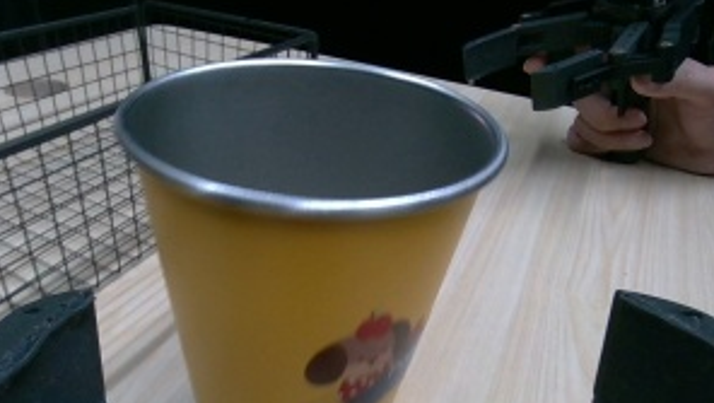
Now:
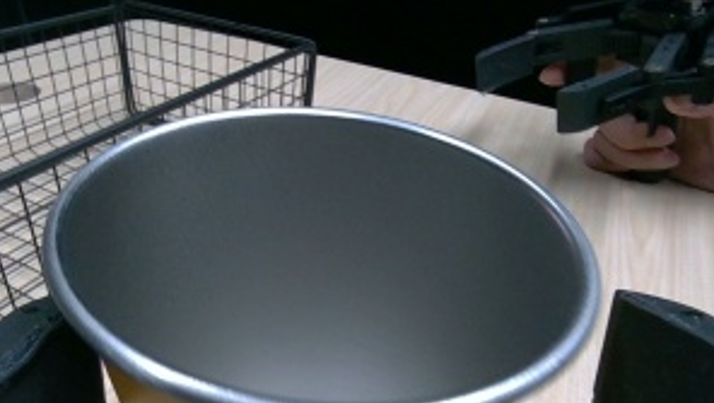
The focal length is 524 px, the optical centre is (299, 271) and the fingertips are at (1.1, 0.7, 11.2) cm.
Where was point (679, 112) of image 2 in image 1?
[644, 92]
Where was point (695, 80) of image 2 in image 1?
[653, 61]
